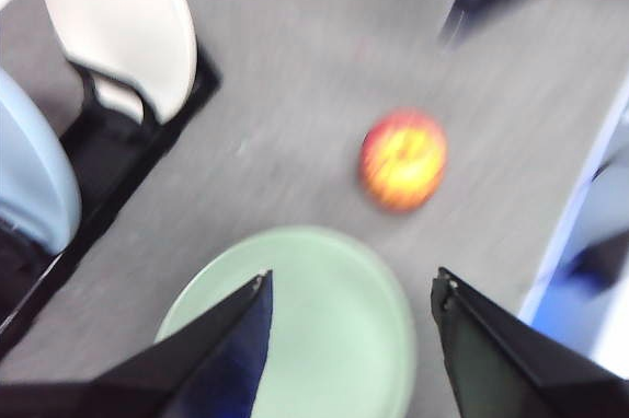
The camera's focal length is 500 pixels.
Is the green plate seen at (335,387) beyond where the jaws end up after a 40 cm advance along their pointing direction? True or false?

False

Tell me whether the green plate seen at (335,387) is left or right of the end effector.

Confirmed: left.

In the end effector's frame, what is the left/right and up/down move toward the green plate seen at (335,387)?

It's 1.4 cm to the left and 20.5 cm down in the gripper's frame.

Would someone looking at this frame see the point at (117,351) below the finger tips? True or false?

True.

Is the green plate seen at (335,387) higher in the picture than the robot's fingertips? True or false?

False.

